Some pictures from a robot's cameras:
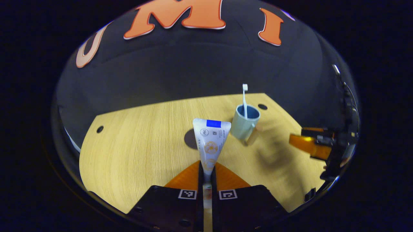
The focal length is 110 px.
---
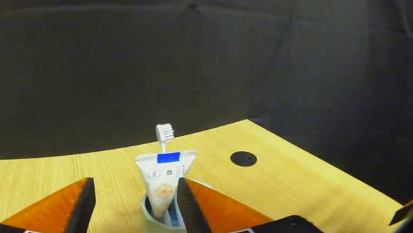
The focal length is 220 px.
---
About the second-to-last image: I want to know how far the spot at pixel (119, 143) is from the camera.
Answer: 11.8in
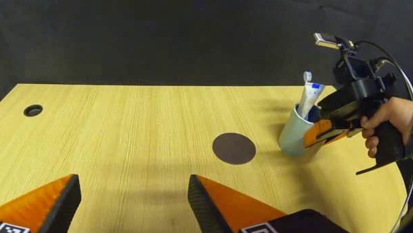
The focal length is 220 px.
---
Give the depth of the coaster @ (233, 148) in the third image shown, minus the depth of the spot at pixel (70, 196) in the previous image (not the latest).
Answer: 15.3in
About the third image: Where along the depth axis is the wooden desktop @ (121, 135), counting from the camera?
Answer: 17.9in
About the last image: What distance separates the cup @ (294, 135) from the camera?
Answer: 18.5in
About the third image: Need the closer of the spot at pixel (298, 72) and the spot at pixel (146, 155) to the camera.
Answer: the spot at pixel (146, 155)
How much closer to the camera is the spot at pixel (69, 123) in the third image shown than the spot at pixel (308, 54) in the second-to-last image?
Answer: 7.9in
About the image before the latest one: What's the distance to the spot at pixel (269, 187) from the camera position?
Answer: 16.5in
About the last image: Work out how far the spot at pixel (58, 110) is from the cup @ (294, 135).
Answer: 23.0in
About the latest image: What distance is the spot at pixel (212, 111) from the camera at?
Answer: 22.9in
